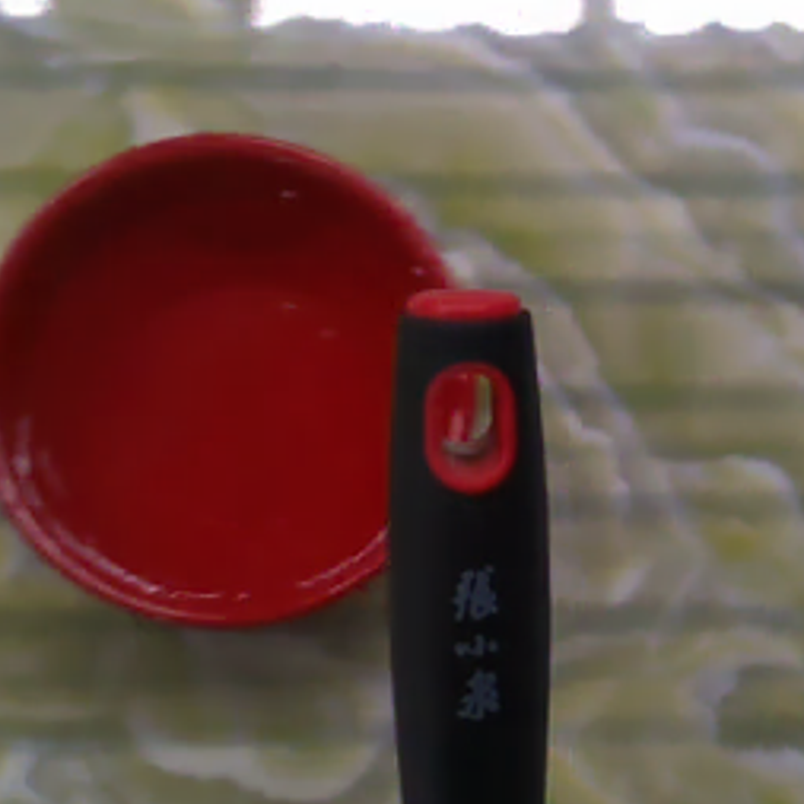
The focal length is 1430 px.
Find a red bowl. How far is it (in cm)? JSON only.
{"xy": [208, 281], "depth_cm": 51.4}
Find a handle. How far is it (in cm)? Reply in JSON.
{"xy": [468, 503], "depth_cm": 14.1}
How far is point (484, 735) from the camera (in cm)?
14.6
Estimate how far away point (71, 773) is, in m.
0.51
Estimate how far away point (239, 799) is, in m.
0.51
